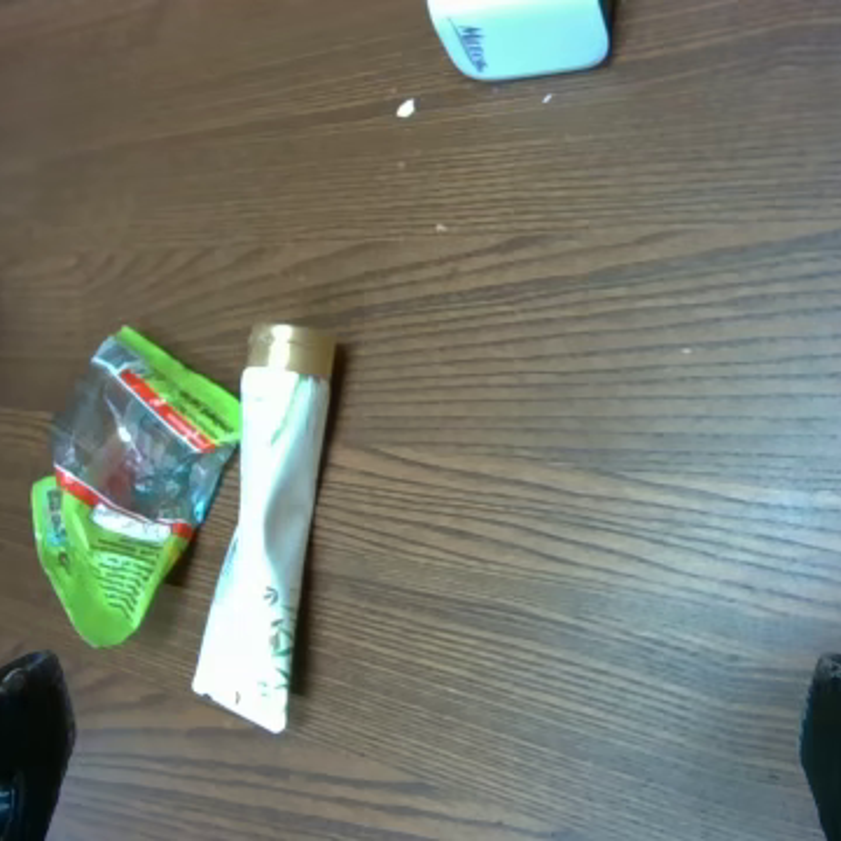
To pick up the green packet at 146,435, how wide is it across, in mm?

approximately 100 millimeters

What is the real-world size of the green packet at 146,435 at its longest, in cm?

approximately 15.2 centimeters

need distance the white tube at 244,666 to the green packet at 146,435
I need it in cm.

approximately 15.4 centimeters

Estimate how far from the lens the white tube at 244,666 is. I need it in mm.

approximately 401 millimeters

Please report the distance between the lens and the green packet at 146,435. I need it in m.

approximately 0.459 meters

